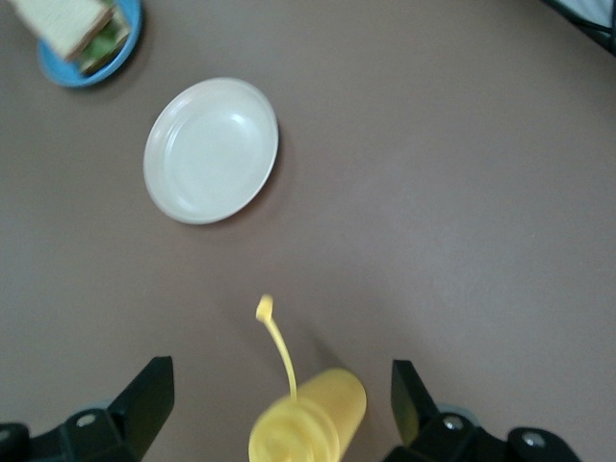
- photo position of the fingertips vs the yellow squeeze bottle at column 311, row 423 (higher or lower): higher
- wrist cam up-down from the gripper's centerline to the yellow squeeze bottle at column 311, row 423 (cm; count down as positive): +8
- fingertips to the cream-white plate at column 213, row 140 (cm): 41
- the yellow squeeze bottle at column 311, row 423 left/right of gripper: right
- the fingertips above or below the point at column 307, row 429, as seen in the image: above
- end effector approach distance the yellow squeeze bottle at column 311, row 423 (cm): 8
